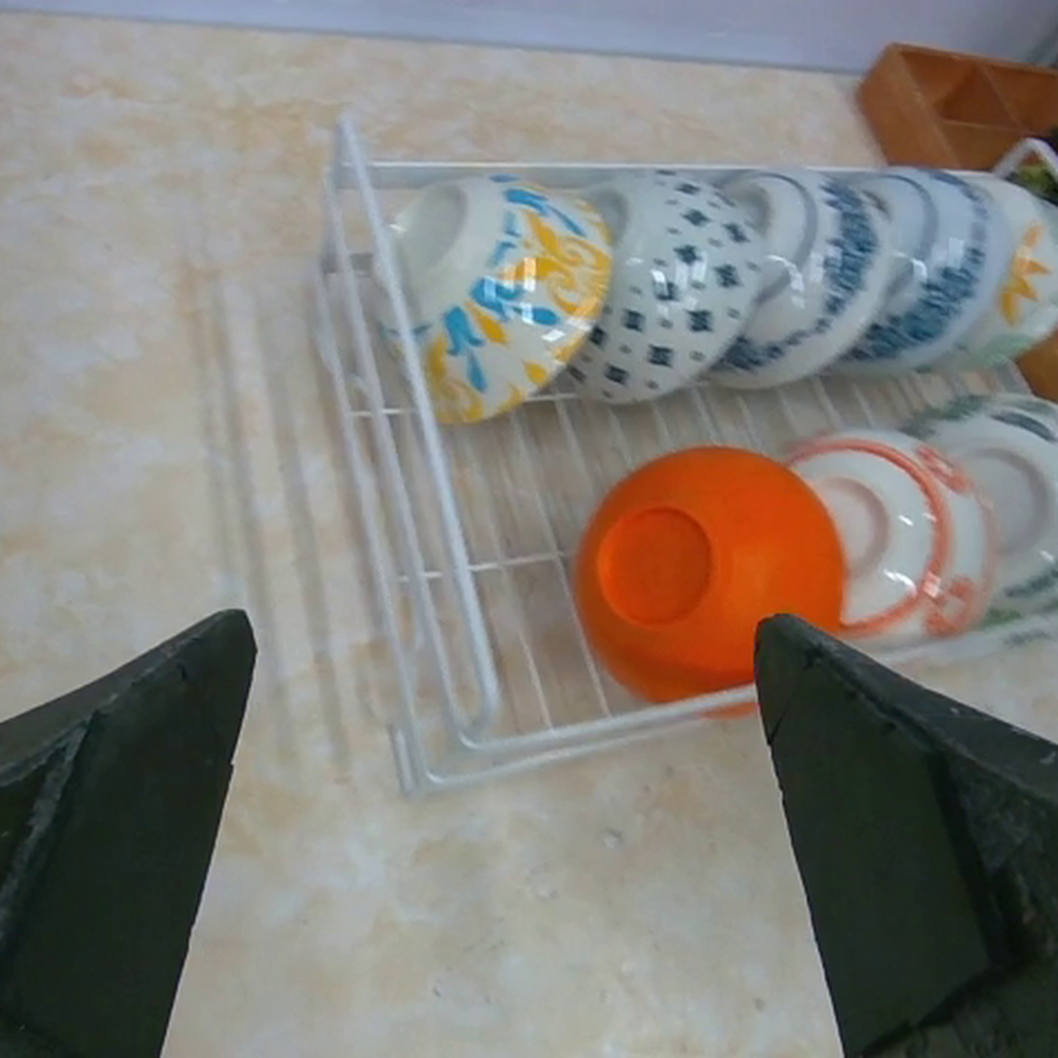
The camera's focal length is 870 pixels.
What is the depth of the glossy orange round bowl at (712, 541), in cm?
33.5
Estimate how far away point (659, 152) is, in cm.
61.5
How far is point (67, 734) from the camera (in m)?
0.09
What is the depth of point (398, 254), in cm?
37.0
